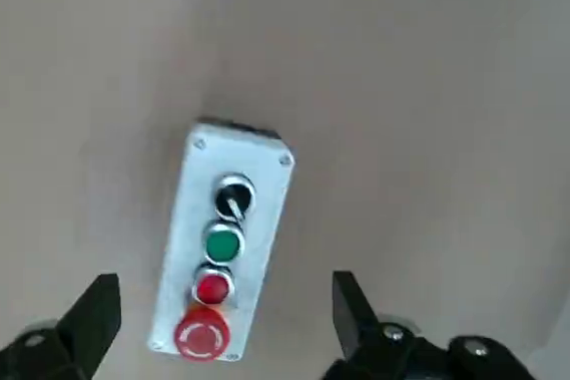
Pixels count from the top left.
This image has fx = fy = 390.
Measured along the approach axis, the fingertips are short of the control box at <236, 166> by 4 inches.
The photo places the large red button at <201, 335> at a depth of 10 inches.
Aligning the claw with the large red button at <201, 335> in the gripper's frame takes 1 inch left and 3 inches down.
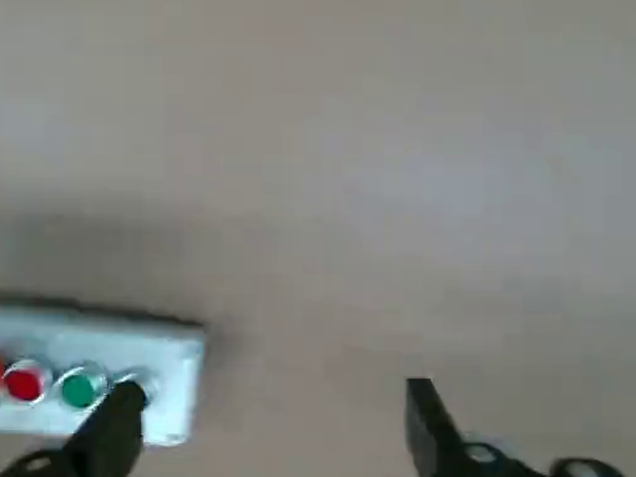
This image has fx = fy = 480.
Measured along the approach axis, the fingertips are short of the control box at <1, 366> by 5 inches.
